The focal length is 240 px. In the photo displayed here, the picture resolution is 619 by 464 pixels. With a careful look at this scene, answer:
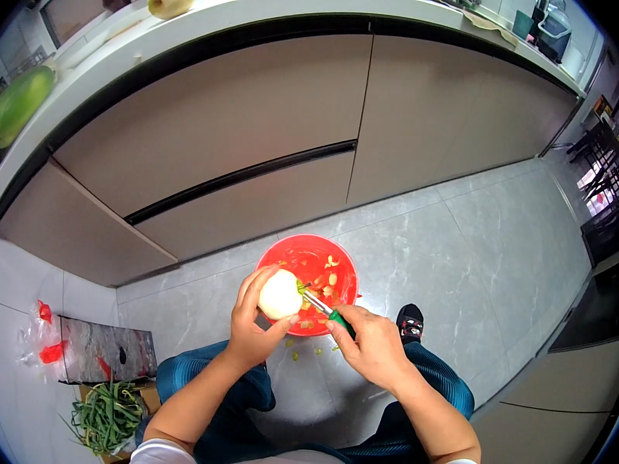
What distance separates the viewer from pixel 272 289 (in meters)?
0.317

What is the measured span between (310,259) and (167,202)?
0.430 meters

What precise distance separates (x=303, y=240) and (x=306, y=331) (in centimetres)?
25.5

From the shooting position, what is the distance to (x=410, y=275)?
2.978 ft

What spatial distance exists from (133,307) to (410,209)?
140.4 centimetres

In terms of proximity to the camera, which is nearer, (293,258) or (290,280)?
(290,280)

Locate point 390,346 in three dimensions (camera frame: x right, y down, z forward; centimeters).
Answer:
(10.7, 14.8, 27.3)

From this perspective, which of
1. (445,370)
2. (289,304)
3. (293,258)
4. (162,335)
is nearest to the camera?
(289,304)

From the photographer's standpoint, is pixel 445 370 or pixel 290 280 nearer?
pixel 290 280

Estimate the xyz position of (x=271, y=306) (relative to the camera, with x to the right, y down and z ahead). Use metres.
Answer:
(-0.053, 0.102, 0.315)

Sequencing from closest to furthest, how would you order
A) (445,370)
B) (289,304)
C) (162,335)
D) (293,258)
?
(289,304) < (445,370) < (293,258) < (162,335)

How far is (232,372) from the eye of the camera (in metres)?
0.284

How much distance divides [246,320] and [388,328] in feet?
0.627

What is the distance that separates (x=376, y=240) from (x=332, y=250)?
35.1 centimetres

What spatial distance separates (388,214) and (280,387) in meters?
0.843

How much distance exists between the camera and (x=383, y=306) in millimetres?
860

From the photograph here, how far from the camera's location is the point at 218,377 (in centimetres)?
27.5

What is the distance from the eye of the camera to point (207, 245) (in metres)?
0.936

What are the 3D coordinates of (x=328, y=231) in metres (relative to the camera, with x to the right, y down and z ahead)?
(0.078, -0.001, 0.982)

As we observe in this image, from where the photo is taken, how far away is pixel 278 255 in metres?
0.650

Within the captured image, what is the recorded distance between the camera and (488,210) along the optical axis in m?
1.065

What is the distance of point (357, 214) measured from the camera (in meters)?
1.021
